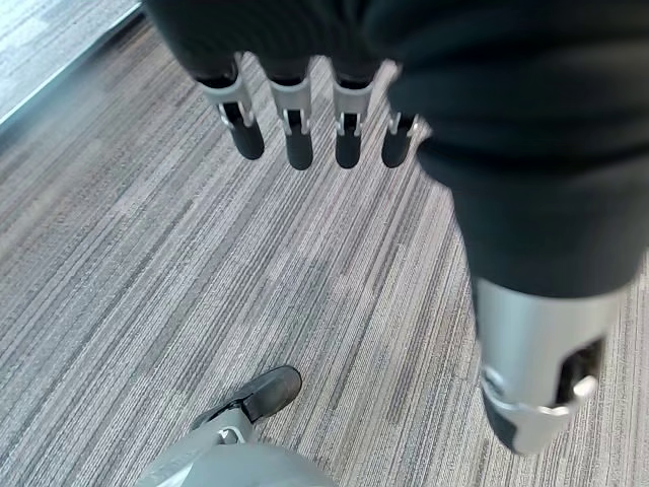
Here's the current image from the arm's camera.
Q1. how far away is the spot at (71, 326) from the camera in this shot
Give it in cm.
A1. The camera is 51 cm from the spot at (71, 326).

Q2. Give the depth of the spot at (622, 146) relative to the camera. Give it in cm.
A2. 5 cm.

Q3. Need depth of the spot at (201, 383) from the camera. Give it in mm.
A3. I'd estimate 518 mm.

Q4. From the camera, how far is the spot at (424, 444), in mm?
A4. Somewhere near 549 mm.

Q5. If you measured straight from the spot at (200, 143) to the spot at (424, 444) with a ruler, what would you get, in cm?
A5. They're about 68 cm apart.

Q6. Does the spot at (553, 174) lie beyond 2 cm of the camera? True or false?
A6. True

